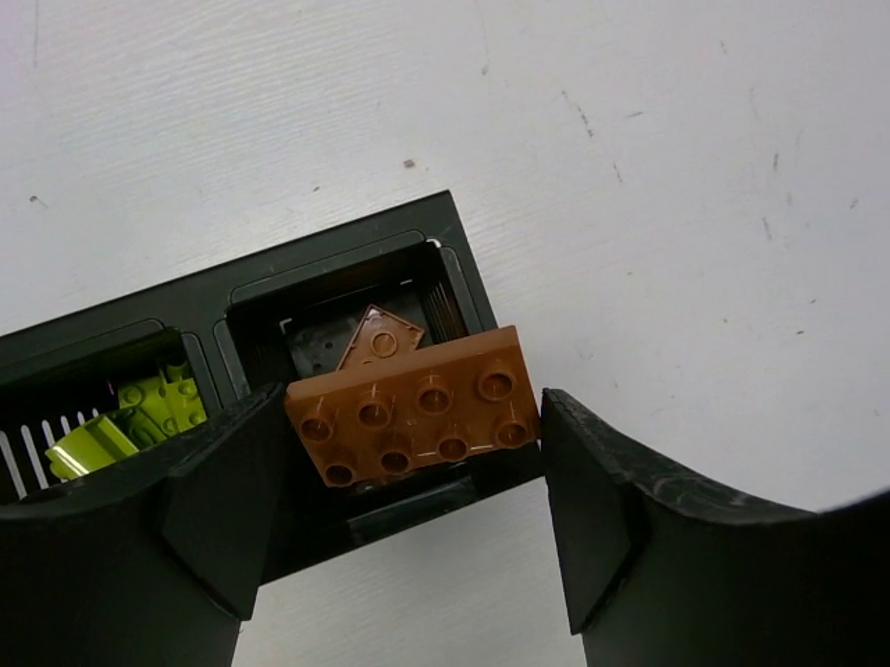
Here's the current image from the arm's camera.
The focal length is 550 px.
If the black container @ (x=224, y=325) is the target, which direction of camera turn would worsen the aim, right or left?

right

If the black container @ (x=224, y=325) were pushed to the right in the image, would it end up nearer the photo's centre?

yes

